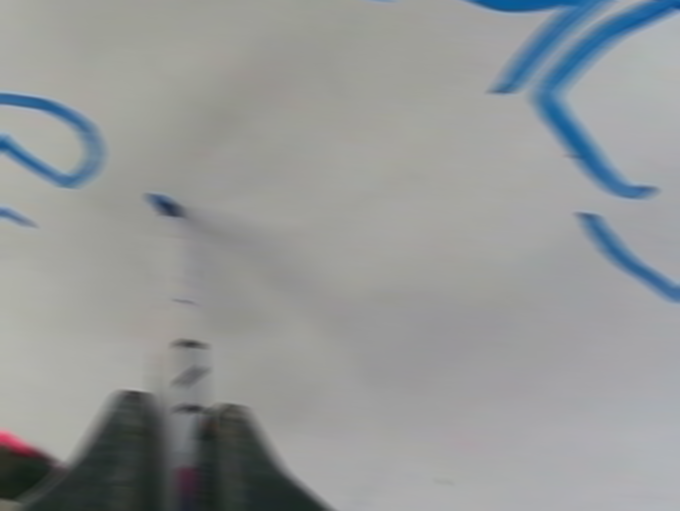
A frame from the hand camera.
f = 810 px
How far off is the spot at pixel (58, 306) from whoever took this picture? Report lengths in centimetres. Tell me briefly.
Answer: The depth is 21.4cm.
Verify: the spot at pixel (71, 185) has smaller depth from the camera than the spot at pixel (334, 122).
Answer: no
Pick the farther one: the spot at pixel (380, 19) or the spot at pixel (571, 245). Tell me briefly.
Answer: It's the spot at pixel (571, 245).
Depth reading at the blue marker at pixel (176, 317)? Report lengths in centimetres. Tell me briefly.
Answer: It's about 15.2cm away.
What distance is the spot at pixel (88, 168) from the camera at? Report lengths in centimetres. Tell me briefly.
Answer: About 17.7cm.
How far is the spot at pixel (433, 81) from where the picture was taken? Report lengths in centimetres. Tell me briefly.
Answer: The camera is 14.8cm from the spot at pixel (433, 81).
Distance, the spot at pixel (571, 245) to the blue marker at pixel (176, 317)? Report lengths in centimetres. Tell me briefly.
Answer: My estimate is 7.7cm.
